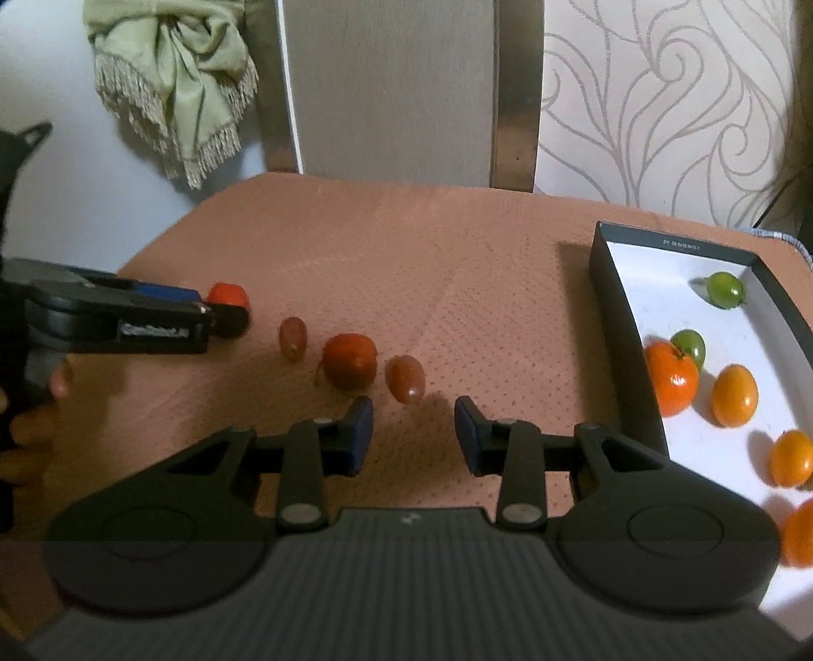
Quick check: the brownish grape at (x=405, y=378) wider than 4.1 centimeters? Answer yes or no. No.
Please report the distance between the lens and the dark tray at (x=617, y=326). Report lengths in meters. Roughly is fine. Depth: 0.20 meters.
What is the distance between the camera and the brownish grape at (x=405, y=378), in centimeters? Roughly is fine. That's 19 centimeters.
